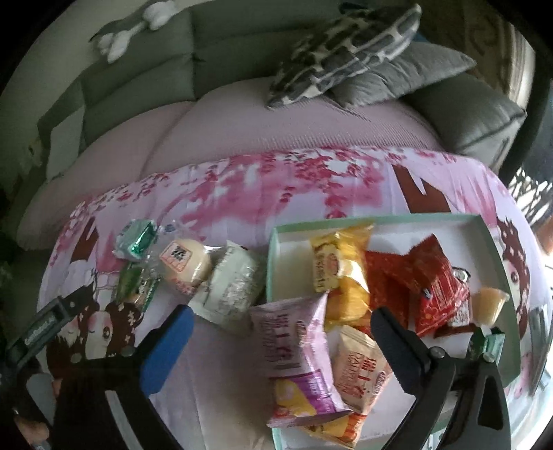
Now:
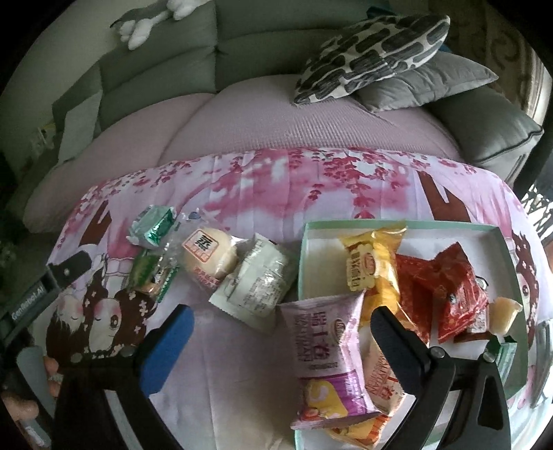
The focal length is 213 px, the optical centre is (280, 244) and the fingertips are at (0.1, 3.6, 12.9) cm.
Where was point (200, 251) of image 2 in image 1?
[175, 261]
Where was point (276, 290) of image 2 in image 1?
[248, 294]
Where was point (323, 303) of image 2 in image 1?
[288, 305]
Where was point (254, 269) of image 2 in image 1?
[226, 276]
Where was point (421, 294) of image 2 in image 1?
[397, 290]
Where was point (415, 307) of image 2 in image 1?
[389, 303]
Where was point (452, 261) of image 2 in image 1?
[427, 255]
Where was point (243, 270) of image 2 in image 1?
[215, 277]
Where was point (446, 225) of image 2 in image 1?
[423, 217]
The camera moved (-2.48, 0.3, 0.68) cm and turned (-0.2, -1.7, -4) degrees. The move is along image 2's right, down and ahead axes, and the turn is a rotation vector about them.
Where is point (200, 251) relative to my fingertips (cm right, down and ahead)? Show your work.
Match in image 1: (175, 261)
Lens distortion: too large to triangulate
Estimated depth ≈ 19.6 cm
Right of the camera ≈ -7.8 cm
Down from the camera ≈ 0.7 cm
Offset = (right, down, depth) - fingertips = (-7.8, 0.7, 19.6) - (0.1, 3.6, 12.9) = (-7.9, -2.9, 6.7) cm
Would the fingertips close on that exact spot? no
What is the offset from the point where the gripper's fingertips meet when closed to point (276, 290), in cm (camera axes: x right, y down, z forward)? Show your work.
Match in image 1: (248, 294)
Lens distortion: small
With the camera's turn undone = (248, 294) rotated by (0.2, 1.7, 4) degrees = (251, 291)
Parallax in x = 251 - 276 = -25 px
Pixels from centre = 251 - 280 = -29 px
Depth = (focal length * move right - pixels from centre * move ahead) / parallax = (213 * (-2.48) - (-29) * 0.68) / (-25) = (-528.24 - (-19.72)) / (-25) = -508.52 / (-25) = 20.3 cm
Right of the camera = (x - centre x) * depth / focal length = (276 - 280) * 20.3 / 213 = -0.4 cm
Down from the camera = (y - centre y) * depth / focal length = (290 - 244) * 20.3 / 213 = 4.4 cm
Offset = (right, down, depth) - fingertips = (-0.4, 4.4, 20.3) - (0.1, 3.6, 12.9) = (-0.5, 0.8, 7.4) cm
Would the fingertips close on that exact spot? no
